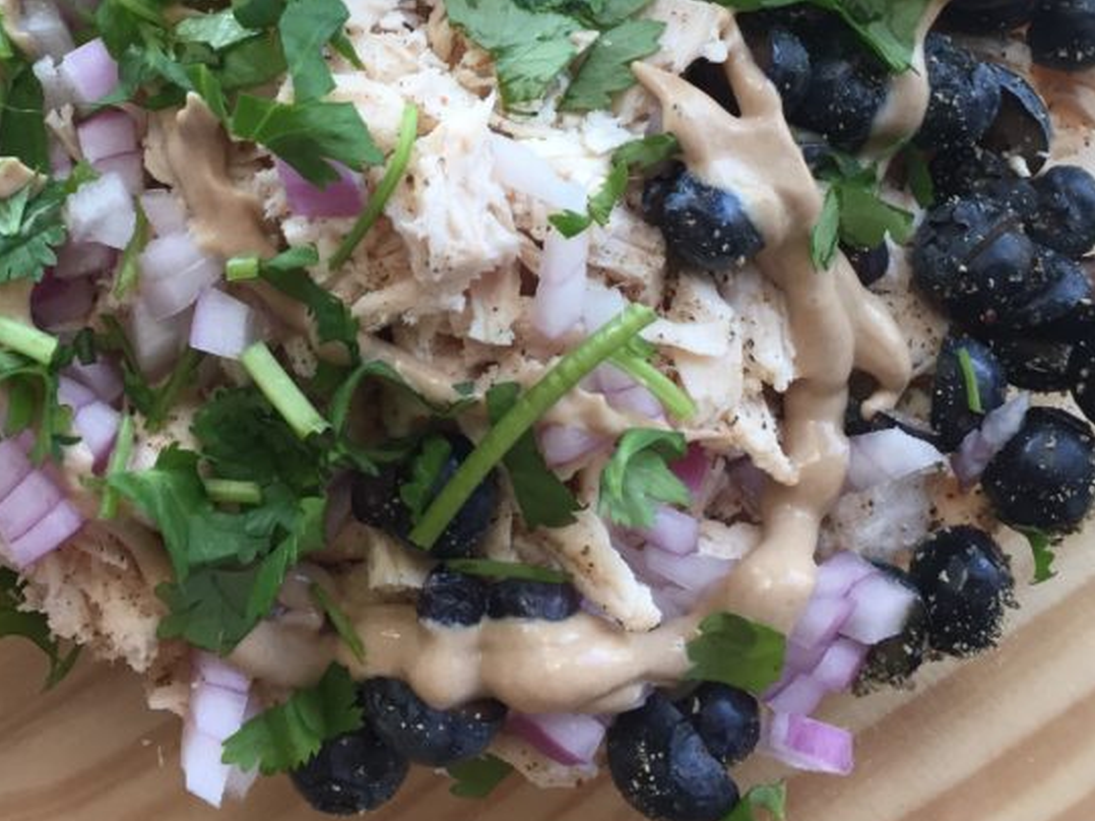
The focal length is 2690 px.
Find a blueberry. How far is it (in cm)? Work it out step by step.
Position in the image: (429, 724)
Edge pixels: (364, 706), (492, 738)
Size in pixels = sqrt((492 - 364)**2 + (738 - 706)**2) = 132 px
Physical size ~ 1.5 cm
Depth = focal length * physical size / size in pixels = 2690 * 1.5 / 132 = 30.6 cm
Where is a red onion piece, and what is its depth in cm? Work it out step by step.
Position in the image: (561, 285)
Edge pixels: (553, 340), (567, 238)
Size in pixels = sqrt((567 - 553)**2 + (340 - 238)**2) = 103 px
Physical size ~ 1.1 cm
Depth = focal length * physical size / size in pixels = 2690 * 1.1 / 103 = 28.7 cm
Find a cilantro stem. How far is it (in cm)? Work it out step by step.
Position in the image: (529, 417)
Edge pixels: (411, 541), (640, 303)
Size in pixels = sqrt((640 - 411)**2 + (541 - 303)**2) = 330 px
Physical size ~ 3.6 cm
Depth = focal length * physical size / size in pixels = 2690 * 3.6 / 330 = 29.3 cm
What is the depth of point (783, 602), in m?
0.305
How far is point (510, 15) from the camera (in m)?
0.302
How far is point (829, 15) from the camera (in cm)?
30.8
